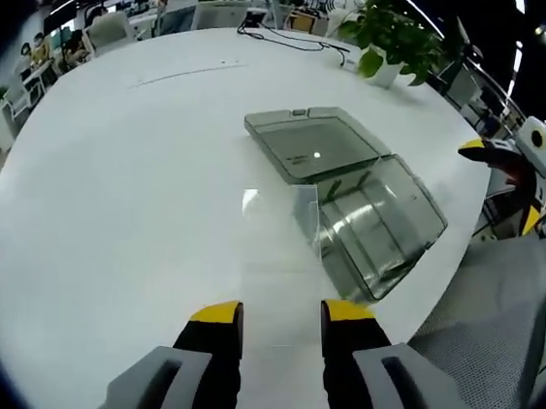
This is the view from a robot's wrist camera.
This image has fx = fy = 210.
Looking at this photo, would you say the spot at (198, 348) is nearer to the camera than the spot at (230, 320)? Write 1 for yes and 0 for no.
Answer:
1
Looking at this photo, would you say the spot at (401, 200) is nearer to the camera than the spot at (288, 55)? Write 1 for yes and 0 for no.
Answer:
1
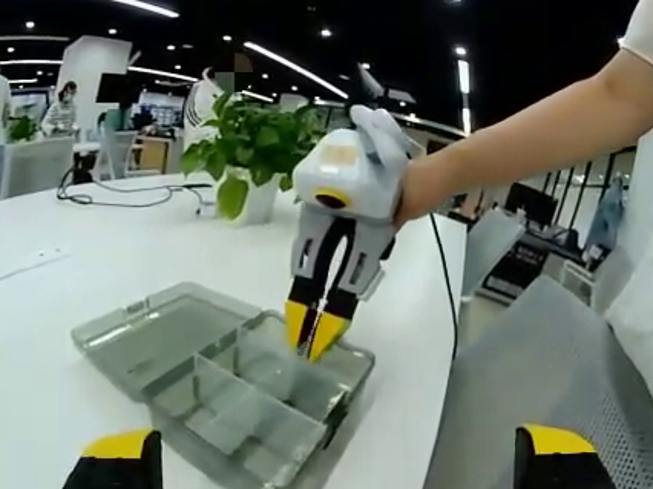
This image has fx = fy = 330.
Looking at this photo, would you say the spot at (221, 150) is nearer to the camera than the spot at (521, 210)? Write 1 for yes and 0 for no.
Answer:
1
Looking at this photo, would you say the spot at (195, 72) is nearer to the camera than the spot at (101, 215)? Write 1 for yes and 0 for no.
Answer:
0
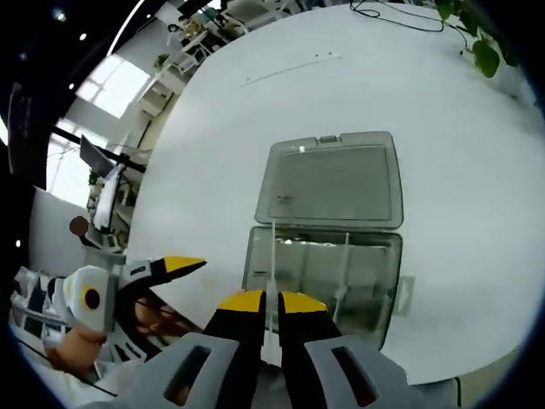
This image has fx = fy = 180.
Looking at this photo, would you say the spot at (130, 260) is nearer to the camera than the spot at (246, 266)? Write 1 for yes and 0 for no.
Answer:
0
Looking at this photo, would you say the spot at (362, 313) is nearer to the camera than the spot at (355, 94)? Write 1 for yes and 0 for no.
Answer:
1
